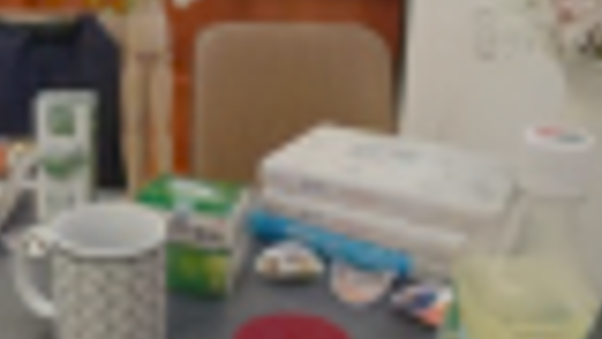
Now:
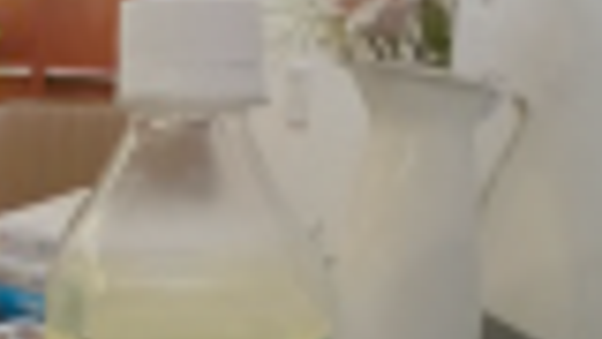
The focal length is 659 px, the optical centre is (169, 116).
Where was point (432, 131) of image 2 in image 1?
out of view
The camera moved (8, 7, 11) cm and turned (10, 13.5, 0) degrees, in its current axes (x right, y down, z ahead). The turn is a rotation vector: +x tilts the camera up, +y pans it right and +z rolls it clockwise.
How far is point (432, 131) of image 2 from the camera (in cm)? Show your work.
Match in image 1: out of view, so can't triangulate
Depth by eye ~ 39.7 cm
